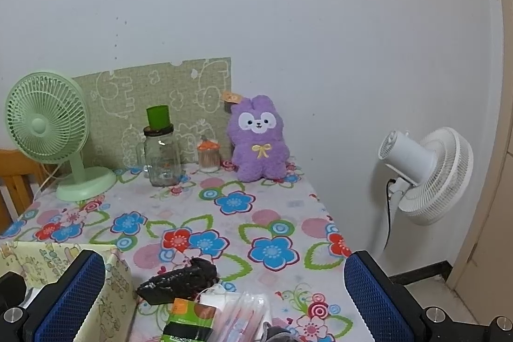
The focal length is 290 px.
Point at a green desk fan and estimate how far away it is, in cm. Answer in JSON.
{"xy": [47, 122], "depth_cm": 51.9}
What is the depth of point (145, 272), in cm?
41.9
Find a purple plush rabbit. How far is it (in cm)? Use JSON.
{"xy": [254, 128], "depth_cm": 68.0}
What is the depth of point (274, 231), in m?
0.499
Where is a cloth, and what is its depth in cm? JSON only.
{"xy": [269, 237], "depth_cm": 48.1}
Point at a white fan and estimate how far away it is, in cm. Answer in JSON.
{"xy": [432, 168], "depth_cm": 62.6}
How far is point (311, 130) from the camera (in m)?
0.799
